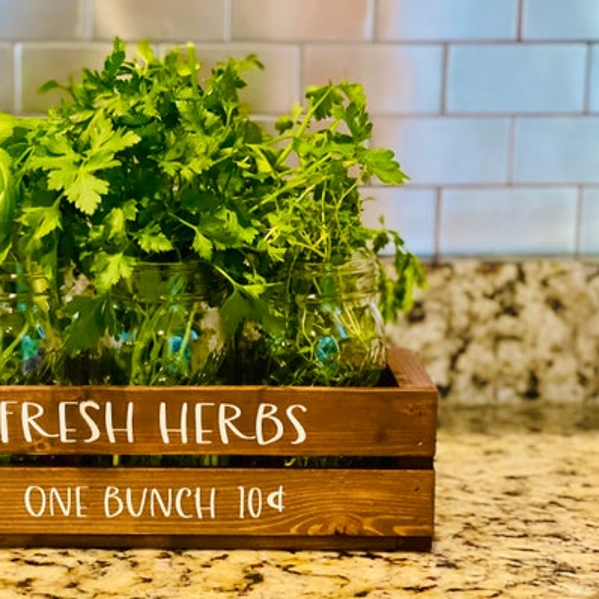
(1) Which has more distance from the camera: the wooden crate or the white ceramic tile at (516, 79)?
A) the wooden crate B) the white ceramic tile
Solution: B
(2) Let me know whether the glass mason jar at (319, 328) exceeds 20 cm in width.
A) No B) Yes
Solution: A
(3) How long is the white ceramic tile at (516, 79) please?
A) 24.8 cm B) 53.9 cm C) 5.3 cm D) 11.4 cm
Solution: D
